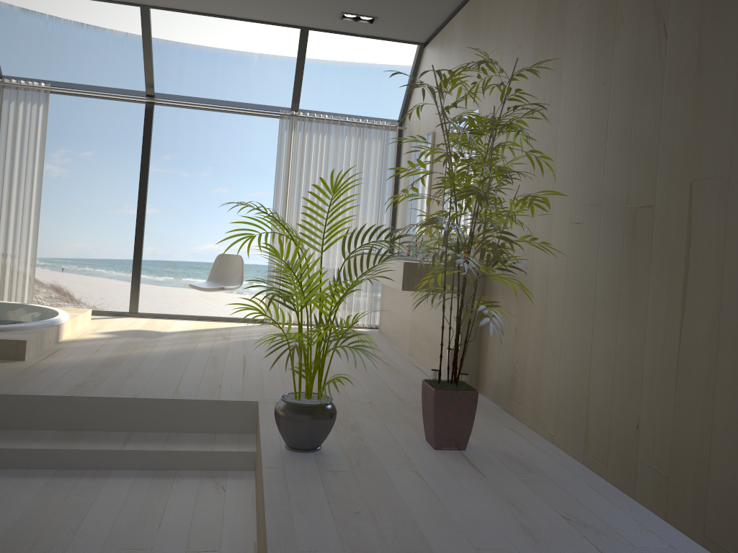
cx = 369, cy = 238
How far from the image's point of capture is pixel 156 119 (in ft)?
51.8

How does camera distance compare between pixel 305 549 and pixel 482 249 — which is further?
pixel 482 249

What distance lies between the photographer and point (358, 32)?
5739mm

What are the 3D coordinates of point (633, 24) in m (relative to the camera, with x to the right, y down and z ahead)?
(1.08, -0.87, 2.60)

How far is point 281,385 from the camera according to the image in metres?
3.74

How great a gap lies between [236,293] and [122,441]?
13.4 m

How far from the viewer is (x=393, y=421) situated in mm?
3155

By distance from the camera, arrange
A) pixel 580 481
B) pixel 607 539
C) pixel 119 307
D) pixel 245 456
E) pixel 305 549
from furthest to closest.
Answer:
pixel 119 307
pixel 245 456
pixel 580 481
pixel 607 539
pixel 305 549

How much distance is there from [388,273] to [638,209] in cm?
204

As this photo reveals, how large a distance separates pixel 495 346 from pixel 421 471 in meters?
1.40

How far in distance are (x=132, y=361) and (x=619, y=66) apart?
10.8ft

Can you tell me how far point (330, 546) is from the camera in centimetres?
182

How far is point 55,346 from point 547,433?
3.29 m

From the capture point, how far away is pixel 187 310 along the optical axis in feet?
52.7

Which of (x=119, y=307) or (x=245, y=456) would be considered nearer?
(x=245, y=456)

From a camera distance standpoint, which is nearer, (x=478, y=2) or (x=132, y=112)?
(x=478, y=2)

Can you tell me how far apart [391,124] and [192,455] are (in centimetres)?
421

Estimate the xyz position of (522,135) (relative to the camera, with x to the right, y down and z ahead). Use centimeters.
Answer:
(70, -47, 292)

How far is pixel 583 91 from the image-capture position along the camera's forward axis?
296 cm

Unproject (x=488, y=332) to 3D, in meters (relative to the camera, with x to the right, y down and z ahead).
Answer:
(0.72, 0.57, 3.87)

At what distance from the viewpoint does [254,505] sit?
2.67m

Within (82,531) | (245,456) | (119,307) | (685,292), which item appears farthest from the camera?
(119,307)

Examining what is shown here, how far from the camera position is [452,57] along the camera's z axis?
504cm
